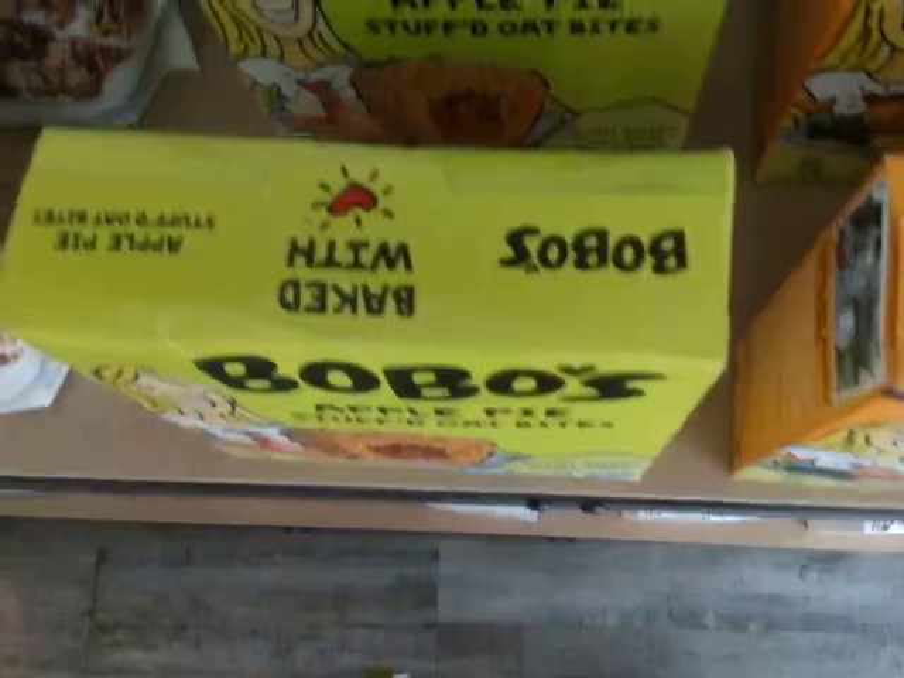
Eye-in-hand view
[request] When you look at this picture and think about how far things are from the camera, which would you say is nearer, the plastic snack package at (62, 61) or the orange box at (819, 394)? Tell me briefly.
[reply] Looks like the orange box.
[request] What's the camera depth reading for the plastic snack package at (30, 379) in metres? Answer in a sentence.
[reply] The plastic snack package at (30, 379) sits about 0.320 metres away.
